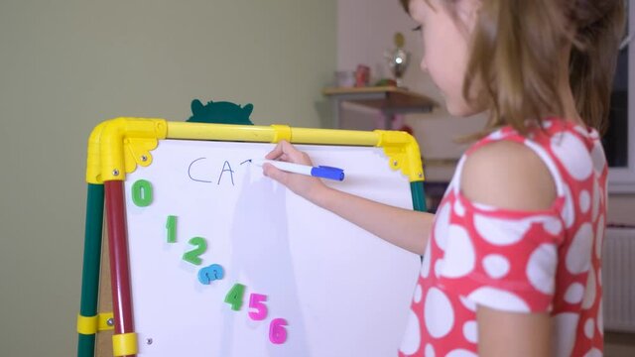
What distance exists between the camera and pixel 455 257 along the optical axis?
1.70 feet

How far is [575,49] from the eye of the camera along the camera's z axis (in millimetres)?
651

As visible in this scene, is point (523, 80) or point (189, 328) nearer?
point (523, 80)

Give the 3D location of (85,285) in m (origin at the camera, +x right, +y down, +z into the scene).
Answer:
(-0.36, 0.17, 0.90)

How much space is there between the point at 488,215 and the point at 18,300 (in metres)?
1.35

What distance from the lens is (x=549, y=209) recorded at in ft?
1.65

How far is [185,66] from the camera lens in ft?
6.23

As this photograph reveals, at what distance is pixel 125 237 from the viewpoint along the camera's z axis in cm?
89

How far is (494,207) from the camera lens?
490 mm

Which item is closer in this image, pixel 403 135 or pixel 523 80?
pixel 523 80

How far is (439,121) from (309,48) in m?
1.06

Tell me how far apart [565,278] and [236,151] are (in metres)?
0.60

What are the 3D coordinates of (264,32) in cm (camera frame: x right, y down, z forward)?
(-20, -56, 224)

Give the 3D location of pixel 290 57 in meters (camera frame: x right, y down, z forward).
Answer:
(-0.11, -0.50, 2.39)

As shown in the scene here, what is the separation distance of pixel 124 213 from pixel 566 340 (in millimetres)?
634

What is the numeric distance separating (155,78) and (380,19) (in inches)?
70.3

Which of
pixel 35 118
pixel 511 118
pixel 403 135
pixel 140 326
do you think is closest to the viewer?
pixel 511 118

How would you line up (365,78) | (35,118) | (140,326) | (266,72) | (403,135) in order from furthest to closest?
(365,78) > (266,72) > (35,118) > (403,135) > (140,326)

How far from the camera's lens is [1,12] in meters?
1.40

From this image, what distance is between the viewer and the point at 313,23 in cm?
256

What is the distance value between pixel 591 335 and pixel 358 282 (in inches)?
20.1

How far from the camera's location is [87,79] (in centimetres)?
160
